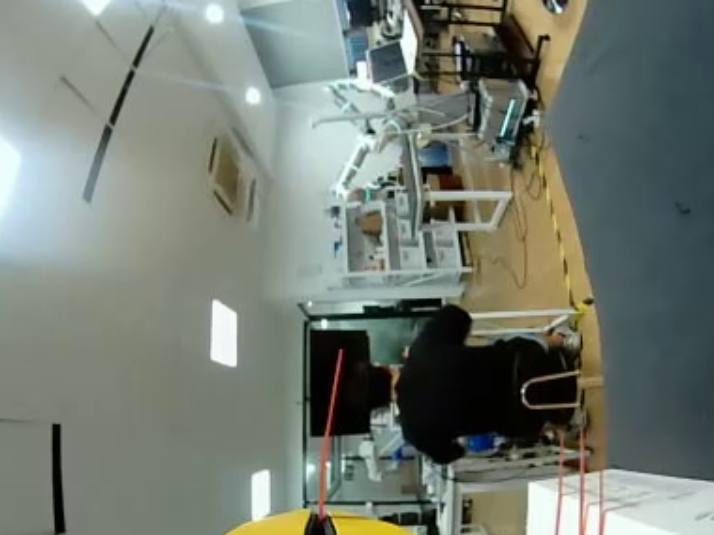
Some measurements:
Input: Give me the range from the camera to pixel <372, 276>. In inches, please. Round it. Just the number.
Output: 186
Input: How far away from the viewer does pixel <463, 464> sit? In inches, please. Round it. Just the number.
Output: 66
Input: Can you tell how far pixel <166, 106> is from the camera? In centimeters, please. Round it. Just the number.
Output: 282
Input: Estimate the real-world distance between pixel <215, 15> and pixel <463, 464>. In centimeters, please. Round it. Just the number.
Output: 468
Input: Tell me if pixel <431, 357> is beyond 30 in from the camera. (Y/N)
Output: Y
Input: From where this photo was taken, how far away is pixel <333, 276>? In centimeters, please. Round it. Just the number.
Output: 493
